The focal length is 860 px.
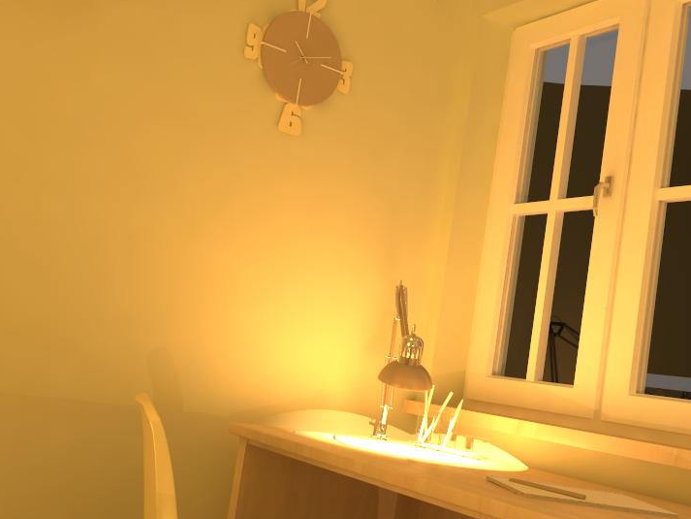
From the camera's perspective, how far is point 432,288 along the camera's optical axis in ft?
9.10

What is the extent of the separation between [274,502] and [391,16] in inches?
59.4

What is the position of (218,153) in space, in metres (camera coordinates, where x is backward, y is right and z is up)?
(-2.35, -0.35, 0.29)

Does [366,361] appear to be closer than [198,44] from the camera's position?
No

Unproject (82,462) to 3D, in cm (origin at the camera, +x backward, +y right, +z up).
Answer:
(-211, -66, -51)

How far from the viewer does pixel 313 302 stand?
2518mm

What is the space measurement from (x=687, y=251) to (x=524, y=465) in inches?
27.4

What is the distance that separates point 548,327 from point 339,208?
71 cm

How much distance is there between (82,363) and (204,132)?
27.5 inches

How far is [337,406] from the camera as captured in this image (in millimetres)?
2560

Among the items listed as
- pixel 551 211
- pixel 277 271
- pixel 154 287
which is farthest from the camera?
pixel 551 211

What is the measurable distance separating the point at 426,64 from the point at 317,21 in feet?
1.43

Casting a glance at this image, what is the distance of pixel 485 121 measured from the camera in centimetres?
285

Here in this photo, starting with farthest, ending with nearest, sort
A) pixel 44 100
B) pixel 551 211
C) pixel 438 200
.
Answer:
1. pixel 438 200
2. pixel 551 211
3. pixel 44 100

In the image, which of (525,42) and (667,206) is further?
(525,42)

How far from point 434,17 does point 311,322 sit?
1.07 metres

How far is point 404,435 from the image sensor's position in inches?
106

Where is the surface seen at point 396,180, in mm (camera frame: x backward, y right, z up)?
(-2707, 159, 244)

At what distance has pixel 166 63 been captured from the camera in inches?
89.6

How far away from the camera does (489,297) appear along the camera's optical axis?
273 centimetres

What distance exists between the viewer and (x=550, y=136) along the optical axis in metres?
2.70

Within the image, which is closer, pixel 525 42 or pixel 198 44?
pixel 198 44

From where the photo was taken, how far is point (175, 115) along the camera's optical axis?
2.29 m
